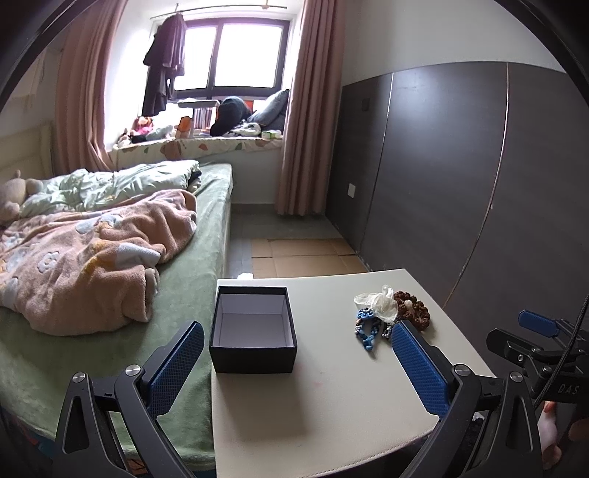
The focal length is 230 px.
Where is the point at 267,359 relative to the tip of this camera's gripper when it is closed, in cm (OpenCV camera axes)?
(-3.4, 8.9, 11.9)

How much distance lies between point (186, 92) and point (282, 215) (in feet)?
6.354

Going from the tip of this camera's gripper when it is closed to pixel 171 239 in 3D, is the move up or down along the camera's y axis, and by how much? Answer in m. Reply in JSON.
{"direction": "up", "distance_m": 0.074}

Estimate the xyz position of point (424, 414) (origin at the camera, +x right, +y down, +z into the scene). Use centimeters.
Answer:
(17.3, 21.4, 21.1)

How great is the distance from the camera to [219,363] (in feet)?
0.801

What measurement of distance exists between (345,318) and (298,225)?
145.4 cm

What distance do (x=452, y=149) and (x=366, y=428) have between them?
3.018 feet

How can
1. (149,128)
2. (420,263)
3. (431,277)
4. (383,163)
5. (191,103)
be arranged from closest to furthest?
(431,277) → (420,263) → (383,163) → (191,103) → (149,128)

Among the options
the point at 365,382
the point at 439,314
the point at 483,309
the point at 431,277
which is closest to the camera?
the point at 365,382

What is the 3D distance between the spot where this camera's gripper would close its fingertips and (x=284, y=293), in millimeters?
209

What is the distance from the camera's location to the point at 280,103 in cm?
166.5

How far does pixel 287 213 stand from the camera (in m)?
1.829

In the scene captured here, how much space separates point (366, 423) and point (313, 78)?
1841 mm

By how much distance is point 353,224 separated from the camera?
1.517 metres

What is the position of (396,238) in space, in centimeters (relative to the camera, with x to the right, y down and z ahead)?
(50.5, -8.6, 106.3)

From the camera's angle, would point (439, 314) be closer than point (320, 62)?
Yes

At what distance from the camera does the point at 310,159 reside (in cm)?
160.8

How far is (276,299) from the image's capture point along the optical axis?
1.134 ft

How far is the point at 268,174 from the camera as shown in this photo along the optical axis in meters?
1.760

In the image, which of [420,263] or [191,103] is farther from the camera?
[191,103]

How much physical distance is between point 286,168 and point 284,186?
0.489 ft

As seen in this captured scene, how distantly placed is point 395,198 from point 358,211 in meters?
0.395

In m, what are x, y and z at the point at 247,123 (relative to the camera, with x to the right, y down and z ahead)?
(-0.434, -1.183, 1.750)

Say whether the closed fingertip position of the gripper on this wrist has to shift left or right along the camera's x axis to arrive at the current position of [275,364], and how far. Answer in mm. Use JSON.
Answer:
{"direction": "left", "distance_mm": 26}

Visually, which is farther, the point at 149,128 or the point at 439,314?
the point at 149,128

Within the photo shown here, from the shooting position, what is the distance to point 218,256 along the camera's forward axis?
53.5cm

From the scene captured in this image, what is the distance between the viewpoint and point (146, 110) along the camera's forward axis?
1.443 metres
